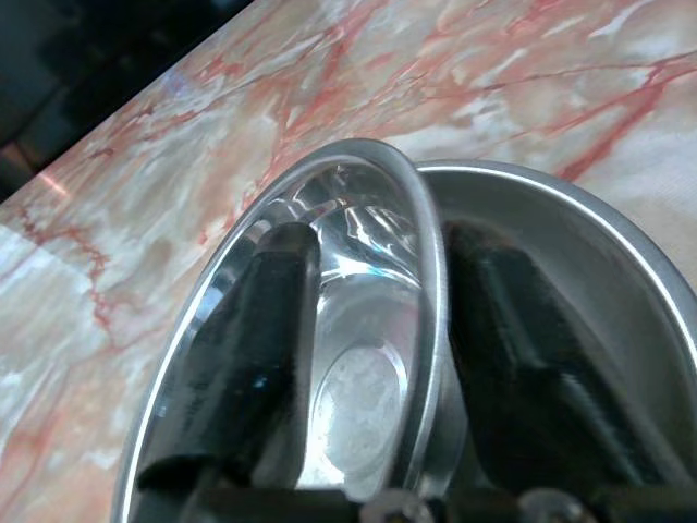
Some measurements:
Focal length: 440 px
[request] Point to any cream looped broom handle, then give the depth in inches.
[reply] I don't see any cream looped broom handle in this image.
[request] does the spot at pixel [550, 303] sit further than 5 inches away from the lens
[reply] No.
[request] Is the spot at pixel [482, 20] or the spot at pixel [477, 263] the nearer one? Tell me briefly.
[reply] The spot at pixel [477, 263] is nearer the lens.
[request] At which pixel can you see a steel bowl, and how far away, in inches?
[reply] [349, 381], 6.0 inches
